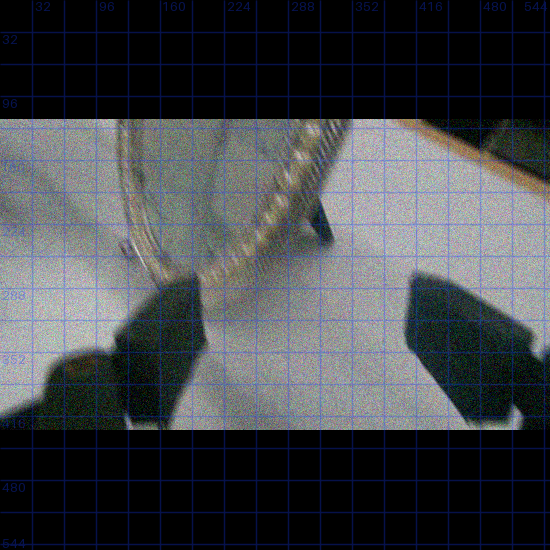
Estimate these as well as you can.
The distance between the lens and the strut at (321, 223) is 20 centimetres.
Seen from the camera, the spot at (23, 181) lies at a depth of 21 centimetres.
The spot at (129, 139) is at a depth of 15 centimetres.
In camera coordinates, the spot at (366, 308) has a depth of 19 centimetres.
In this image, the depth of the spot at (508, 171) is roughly 38 centimetres.
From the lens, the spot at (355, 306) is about 19 centimetres away.
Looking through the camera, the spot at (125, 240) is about 19 centimetres away.
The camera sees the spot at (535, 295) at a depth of 22 centimetres.
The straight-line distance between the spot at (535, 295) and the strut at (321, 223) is 17 centimetres.
